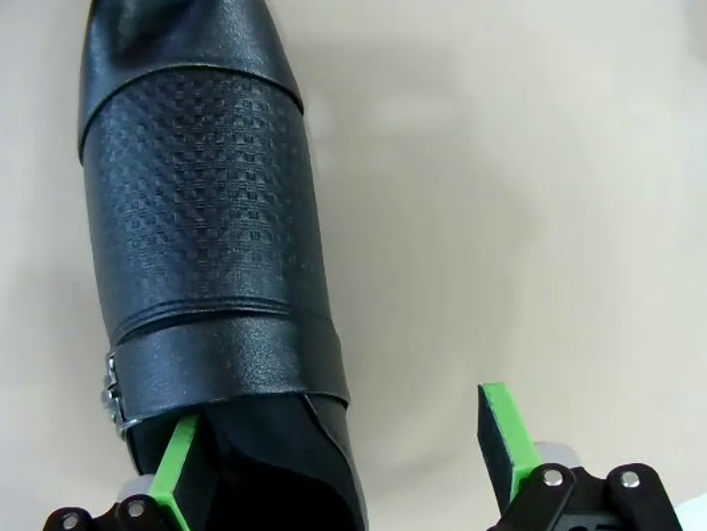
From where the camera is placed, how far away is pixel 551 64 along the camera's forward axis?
0.606 feet

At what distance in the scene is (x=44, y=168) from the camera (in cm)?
17.6

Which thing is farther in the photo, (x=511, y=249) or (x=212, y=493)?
(x=511, y=249)

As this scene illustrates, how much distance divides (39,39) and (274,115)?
12.1 centimetres

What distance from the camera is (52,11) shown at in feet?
0.512

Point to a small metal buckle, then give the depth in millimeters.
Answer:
(113, 398), 128 millimeters

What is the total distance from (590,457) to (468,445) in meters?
0.088

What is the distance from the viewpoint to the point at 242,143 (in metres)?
0.135

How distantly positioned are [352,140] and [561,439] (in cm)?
19.9

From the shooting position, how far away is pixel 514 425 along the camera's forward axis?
113 mm

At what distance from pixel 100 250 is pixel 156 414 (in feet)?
0.180

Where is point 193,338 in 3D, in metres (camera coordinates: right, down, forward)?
(-0.041, 0.019, 0.118)

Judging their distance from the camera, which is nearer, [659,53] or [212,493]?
[212,493]

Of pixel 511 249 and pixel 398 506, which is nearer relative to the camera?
pixel 511 249

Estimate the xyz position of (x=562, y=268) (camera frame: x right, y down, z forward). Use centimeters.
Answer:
(9.8, 0.1, 21.3)

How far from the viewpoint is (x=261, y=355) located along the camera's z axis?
12.1 cm

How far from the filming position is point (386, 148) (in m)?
0.190

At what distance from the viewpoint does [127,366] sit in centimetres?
12.3
